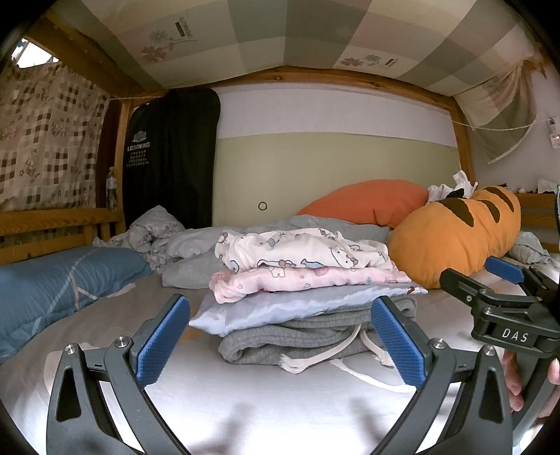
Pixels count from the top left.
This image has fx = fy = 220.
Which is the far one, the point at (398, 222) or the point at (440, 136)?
the point at (440, 136)
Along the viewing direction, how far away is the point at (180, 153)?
about 84.2 centimetres
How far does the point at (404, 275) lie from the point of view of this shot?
about 28.6 centimetres
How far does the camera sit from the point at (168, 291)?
about 48.0 centimetres
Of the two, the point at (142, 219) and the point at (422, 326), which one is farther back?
the point at (142, 219)
